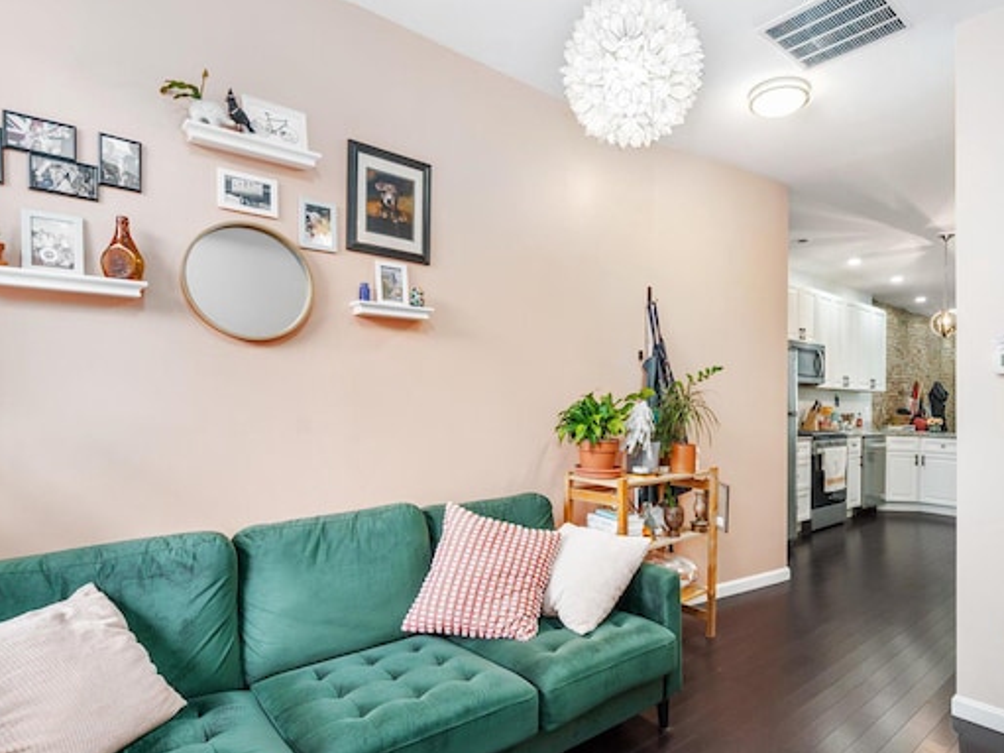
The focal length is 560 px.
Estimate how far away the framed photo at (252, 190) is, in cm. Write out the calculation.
Opposite edges: (218, 187), (278, 200)
Actual size ≈ 21.8 cm
Size in the image = √((278 − 218)² + (200 − 187)²) = 61 px
Distance = focal length × actual size ÷ size in the image = 560 × 21.8 ÷ 61 = 200.1 cm
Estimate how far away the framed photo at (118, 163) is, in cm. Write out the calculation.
Opposite edges: (120, 136), (120, 189)
Actual size ≈ 16.5 cm
Size in the image = 189 − 136 = 53 px
Distance = focal length × actual size ÷ size in the image = 560 × 16.5 ÷ 53 = 174.3 cm
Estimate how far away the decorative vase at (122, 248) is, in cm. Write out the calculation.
Opposite edges: (123, 215), (123, 279)
Actual size ≈ 19.2 cm
Size in the image = 279 − 215 = 64 px
Distance = focal length × actual size ÷ size in the image = 560 × 19.2 ÷ 64 = 168.0 cm
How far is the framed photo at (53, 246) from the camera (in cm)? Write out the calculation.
Opposite edges: (52, 213), (52, 271)
Actual size ≈ 16.8 cm
Size in the image = 271 − 213 = 58 px
Distance = focal length × actual size ÷ size in the image = 560 × 16.8 ÷ 58 = 162.2 cm
